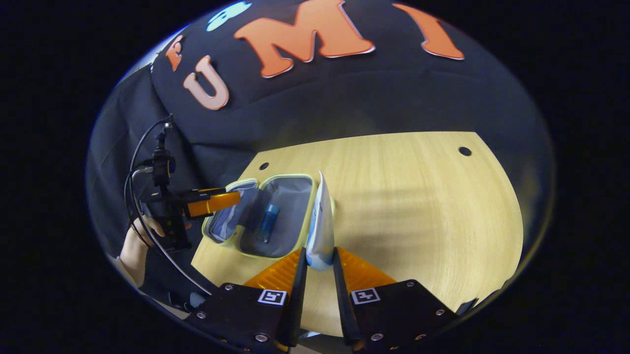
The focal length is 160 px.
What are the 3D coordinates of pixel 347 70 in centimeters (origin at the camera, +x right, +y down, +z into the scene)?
(9.7, -37.9, 35.8)

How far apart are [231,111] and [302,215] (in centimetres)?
57.9

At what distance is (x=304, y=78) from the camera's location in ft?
1.344

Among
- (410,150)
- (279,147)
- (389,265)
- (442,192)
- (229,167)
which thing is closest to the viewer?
(389,265)

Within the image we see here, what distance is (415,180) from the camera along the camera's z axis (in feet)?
1.289

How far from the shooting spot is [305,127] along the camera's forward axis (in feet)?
2.001

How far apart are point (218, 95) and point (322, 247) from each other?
0.727 metres

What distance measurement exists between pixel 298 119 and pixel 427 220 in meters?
0.579

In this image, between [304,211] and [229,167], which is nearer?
[304,211]

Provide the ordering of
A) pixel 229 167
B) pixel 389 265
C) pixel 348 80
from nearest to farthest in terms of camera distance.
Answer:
pixel 389 265 → pixel 348 80 → pixel 229 167

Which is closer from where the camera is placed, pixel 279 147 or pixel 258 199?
pixel 258 199

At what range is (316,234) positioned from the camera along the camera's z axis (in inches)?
4.61

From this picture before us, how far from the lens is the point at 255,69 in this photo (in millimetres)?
379

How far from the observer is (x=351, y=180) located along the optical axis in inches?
19.26

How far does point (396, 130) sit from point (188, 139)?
3.823 ft

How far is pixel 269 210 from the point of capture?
47.6cm

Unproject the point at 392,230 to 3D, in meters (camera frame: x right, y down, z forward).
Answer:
(0.181, 0.133, 0.328)

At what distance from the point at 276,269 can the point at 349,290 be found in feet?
0.186

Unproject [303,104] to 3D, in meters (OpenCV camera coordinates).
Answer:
(-0.042, -0.312, 0.508)

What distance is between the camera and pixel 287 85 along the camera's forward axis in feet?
1.446

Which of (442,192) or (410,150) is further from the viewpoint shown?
(410,150)

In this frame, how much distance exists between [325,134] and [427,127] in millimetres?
422

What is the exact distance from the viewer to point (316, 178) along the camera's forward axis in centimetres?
55.2
